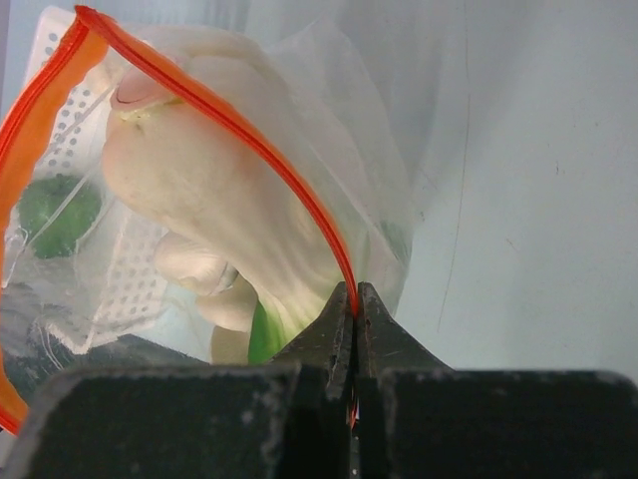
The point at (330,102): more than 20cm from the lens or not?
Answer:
Yes.
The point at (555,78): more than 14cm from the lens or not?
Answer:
Yes.
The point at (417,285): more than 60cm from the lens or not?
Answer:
No.
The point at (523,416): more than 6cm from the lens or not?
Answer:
No.
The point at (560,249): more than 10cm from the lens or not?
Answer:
Yes.
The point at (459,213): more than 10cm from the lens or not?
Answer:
Yes.
